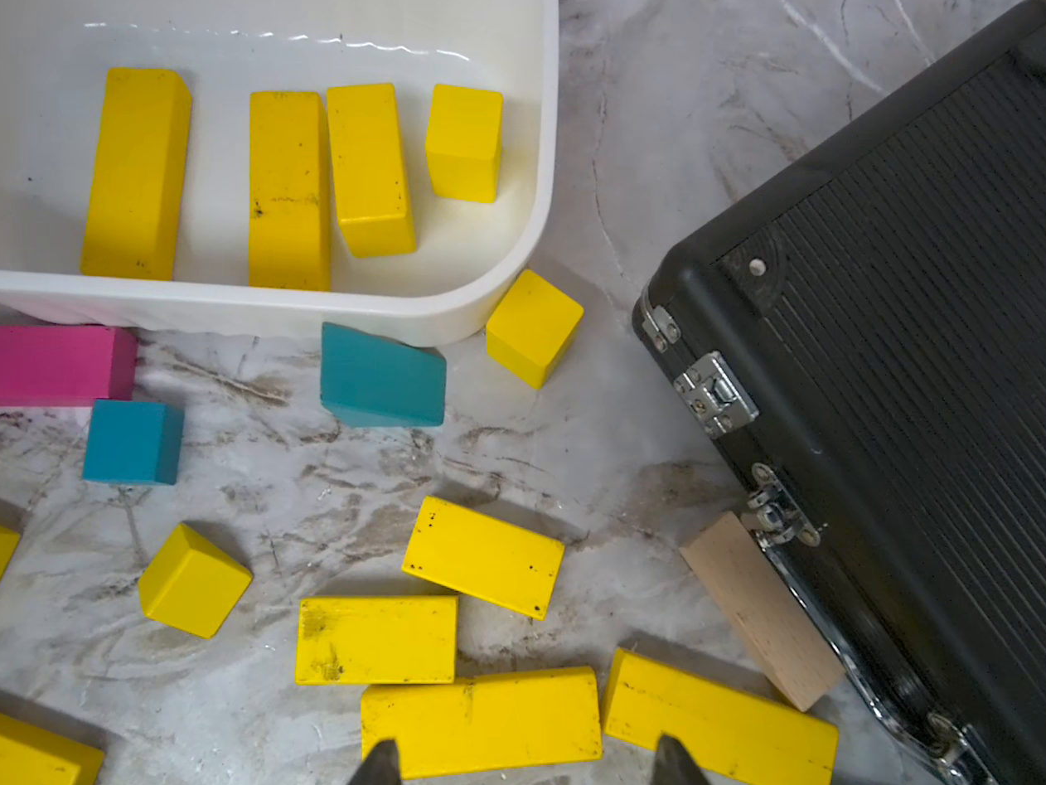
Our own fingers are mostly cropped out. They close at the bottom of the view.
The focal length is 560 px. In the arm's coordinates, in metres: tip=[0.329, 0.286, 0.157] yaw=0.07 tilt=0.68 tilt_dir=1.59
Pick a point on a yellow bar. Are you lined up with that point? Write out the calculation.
Yellow bar: pixel (480, 722)
Where the gripper would land if it went straight down: (518, 662)
Gap right in the image ~ -0.014 m
Gap up in the image ~ -0.019 m
Image right, in the arm's axes = (cos(yaw), sin(yaw)) = (cos(0.07), sin(0.07)) = (0.998, 0.070)
Image up, in the arm's axes = (-sin(yaw), cos(yaw)) = (-0.070, 0.998)
Move = gap right * image right + gap up * image up = -0.014 * (0.998, 0.070) + (-0.019) * (-0.070, 0.998) = (-0.013, -0.020) m
New position = tip + move = (0.329, 0.286) + (-0.013, -0.020) = (0.316, 0.266) m
Length of the move = sqrt((-0.013)**2 + (-0.020)**2) = 0.024 m
Lined up (within 0.02 m)? 0.024 >= 0.02, so no
